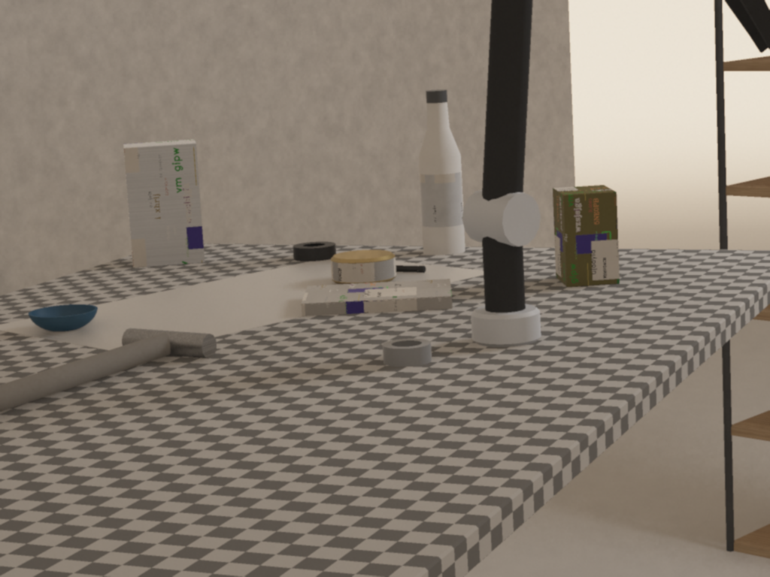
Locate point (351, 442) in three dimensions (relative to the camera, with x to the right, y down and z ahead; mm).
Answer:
(-29, 134, 1585)

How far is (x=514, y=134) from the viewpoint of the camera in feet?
6.316

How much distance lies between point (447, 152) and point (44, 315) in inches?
25.72

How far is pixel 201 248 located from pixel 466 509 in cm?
131.6

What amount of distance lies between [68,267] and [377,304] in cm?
378.1

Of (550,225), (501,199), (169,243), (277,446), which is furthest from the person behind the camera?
(550,225)

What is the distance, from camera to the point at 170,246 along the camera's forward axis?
2.621 meters

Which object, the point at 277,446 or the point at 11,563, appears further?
the point at 277,446

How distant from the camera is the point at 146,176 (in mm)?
2599

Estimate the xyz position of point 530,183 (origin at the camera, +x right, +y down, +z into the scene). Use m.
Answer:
(0.596, -0.430, 7.470)

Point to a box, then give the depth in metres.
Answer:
[586,235], 2.265 metres

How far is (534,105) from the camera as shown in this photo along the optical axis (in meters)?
7.446

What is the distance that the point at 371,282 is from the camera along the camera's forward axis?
2295 mm

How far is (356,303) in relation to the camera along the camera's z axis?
2175 millimetres

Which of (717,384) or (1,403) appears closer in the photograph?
(1,403)

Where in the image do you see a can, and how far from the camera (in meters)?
(363, 267), 2.359 meters

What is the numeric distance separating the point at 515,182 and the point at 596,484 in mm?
2404

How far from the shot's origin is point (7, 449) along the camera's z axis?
1.627 meters

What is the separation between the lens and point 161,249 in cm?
262.0
